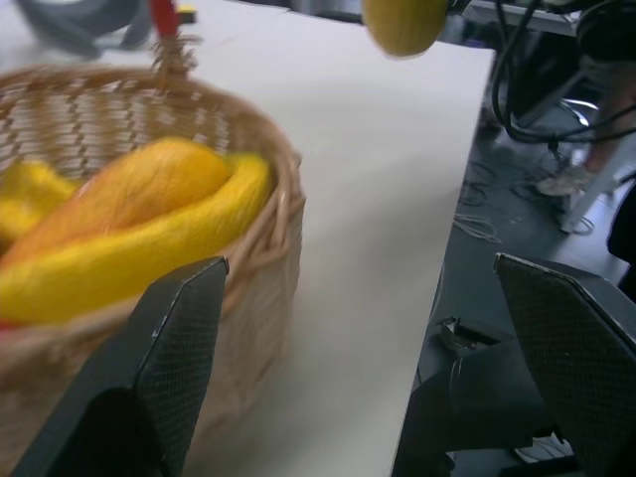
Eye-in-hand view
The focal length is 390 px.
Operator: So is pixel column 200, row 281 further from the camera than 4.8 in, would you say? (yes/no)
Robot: no
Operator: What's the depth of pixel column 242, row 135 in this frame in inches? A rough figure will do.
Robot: 9 in
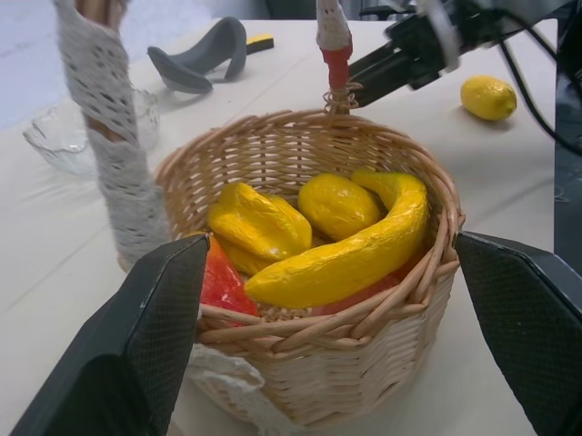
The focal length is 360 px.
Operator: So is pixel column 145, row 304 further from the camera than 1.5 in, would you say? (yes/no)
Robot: yes
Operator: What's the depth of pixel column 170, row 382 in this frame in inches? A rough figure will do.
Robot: 3 in
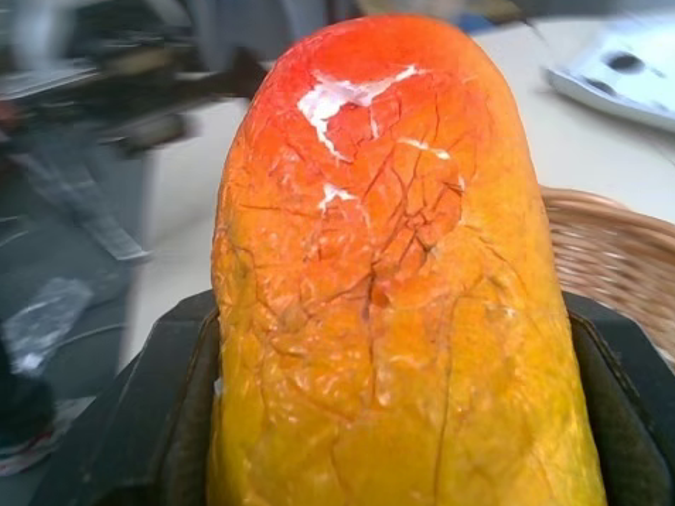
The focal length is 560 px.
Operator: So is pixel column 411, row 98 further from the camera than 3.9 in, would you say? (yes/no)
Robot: no
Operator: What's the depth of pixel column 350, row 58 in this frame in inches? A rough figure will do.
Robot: 3 in
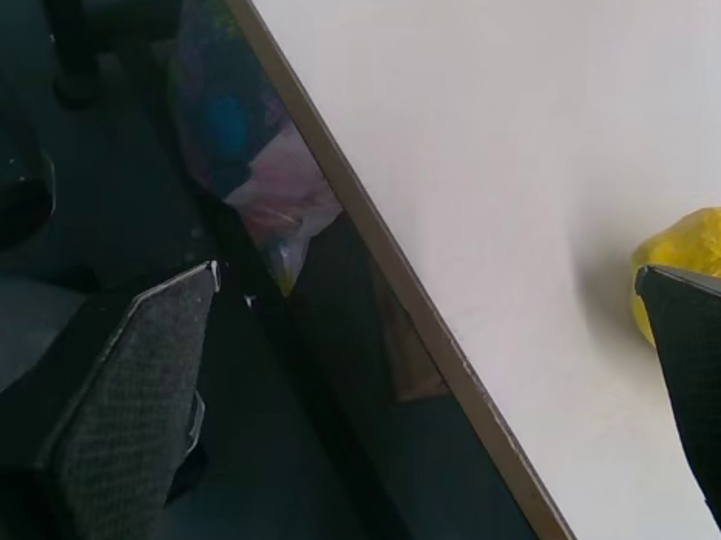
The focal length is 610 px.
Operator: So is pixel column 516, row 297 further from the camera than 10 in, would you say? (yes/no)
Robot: no
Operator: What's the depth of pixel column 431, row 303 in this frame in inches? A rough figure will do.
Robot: 7 in
